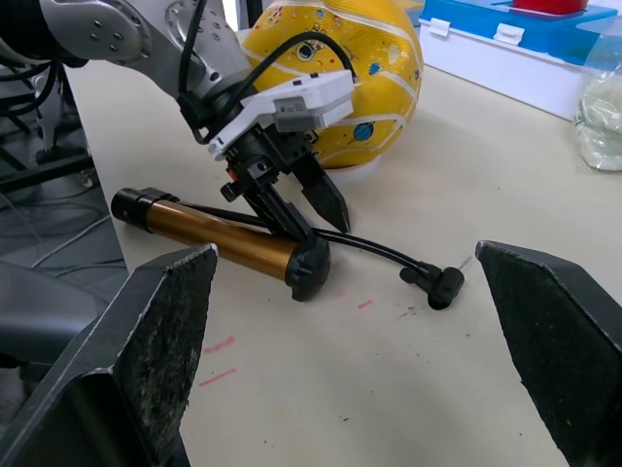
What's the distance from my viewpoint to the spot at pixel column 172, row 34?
0.243 m
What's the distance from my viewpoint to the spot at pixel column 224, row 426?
0.200 m
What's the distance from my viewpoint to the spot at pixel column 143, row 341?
0.063 m
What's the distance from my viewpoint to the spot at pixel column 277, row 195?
0.271 m
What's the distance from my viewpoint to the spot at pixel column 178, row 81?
0.259 m
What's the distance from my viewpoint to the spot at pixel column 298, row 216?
0.275 m
